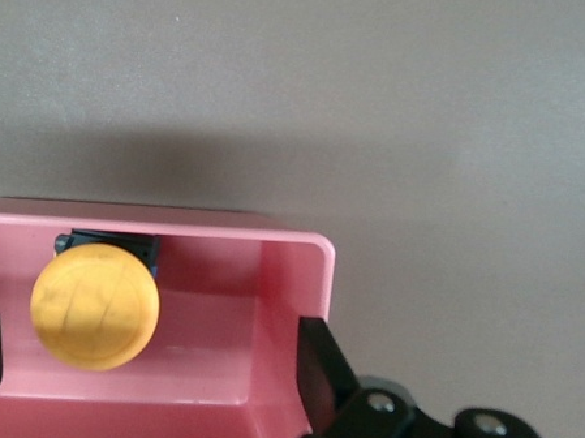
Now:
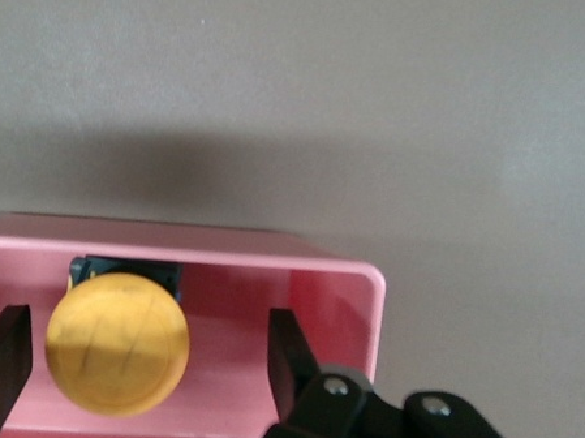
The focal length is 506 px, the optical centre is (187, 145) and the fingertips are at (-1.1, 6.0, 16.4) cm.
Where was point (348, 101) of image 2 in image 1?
[314, 91]
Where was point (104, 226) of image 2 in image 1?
[87, 205]
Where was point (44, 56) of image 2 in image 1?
[31, 52]
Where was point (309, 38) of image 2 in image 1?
[276, 33]
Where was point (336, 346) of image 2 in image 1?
[294, 307]
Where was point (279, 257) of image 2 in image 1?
[242, 230]
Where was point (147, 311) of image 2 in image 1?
[120, 275]
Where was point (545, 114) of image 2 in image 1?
[496, 101]
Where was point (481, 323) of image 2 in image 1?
[437, 294]
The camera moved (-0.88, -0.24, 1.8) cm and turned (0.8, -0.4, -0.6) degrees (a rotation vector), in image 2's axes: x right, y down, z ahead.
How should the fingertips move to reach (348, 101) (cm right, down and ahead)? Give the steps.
Match in image 1: (314, 91)
Lens distortion: small
Corrected for the turn = (314, 91) rotated by (-0.8, 0.4, 0.6) degrees = (318, 99)
Disparity in x = 318 - 348 = -30 px
Pixels from centre = 318 - 187 = 131 px
Depth = (focal length * move right - pixels from centre * move ahead) / disparity = (506 * (-0.88) - 131 * 1.8) / (-30) = (-445.28 - 235.8) / (-30) = -681.08 / (-30) = 22.7 cm
Right of the camera = (x - centre x) * depth / focal length = (348 - 187) * 22.7 / 506 = 7.2 cm
Down from the camera = (y - centre y) * depth / focal length = (101 - 145) * 22.7 / 506 = -2.0 cm
From the fingertips = (right, down, depth) - fingertips = (7.2, -2.0, 22.7) - (-1.1, 6.0, 16.4) = (8.3, -8.0, 6.3) cm
Between the fingers? no
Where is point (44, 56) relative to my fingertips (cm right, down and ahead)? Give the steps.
Match in image 1: (31, 52)
Lens distortion: small
Corrected for the turn = (31, 52) rotated by (-0.8, 0.4, 0.6) degrees = (36, 58)
Disparity in x = 36 - 44 = -8 px, too small to triangulate
Depth ~ 20.9 cm
Right of the camera = (x - centre x) * depth / focal length = (44 - 187) * 20.9 / 506 = -5.9 cm
Down from the camera = (y - centre y) * depth / focal length = (56 - 145) * 20.9 / 506 = -3.7 cm
From the fingertips = (right, down, depth) - fingertips = (-5.9, -3.7, 20.9) - (-1.1, 6.0, 16.4) = (-4.8, -9.7, 4.5) cm
Between the fingers? no
